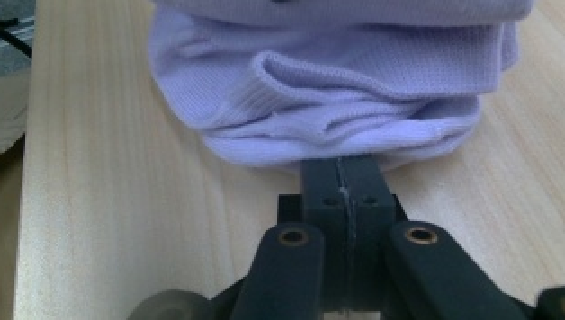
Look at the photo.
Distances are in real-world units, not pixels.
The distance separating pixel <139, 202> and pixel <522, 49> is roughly 13.8 cm.
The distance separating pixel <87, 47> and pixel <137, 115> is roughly 4.3 cm.
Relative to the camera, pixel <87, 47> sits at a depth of 15.3 cm.
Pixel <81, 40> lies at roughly 15.5 cm from the camera.
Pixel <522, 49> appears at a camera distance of 13.2 cm.
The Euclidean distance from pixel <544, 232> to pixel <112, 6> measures 17.5 cm.
